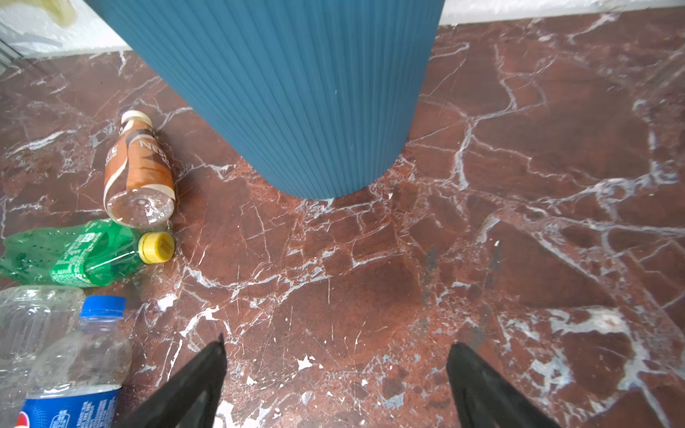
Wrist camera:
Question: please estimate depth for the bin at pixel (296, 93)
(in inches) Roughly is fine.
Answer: Approximately 5in.

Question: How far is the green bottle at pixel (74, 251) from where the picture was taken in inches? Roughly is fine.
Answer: Approximately 9in.

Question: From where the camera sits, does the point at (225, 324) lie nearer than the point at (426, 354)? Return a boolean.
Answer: False

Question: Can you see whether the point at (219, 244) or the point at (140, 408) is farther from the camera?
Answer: The point at (219, 244).

